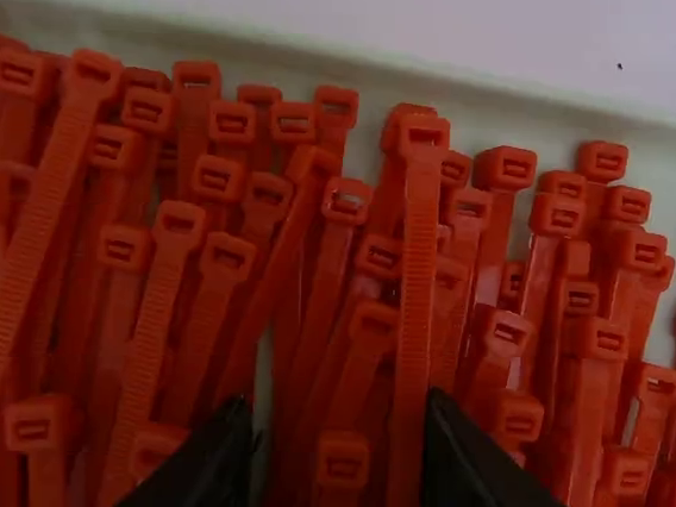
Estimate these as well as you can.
Are the camera and pixel 221,436 separated by more than 5.9 centimetres? (Y/N)
Y

Is pixel 93,449 less than 13 centimetres away from where the picture was taken? (Y/N)
Y

Distance of pixel 362,495 from the lens? Roughly is fine. Don't use digits.
nine centimetres

Check if pixel 79,125 is closer to camera than pixel 565,45. (Y/N)
Y

How much distance separates the camera from pixel 393,317? Roughly is fine. Don't use digits.
nine centimetres

I'd like to know the distance between pixel 565,45 and pixel 221,436. Roughly is fine. Don't use digits.
eleven centimetres

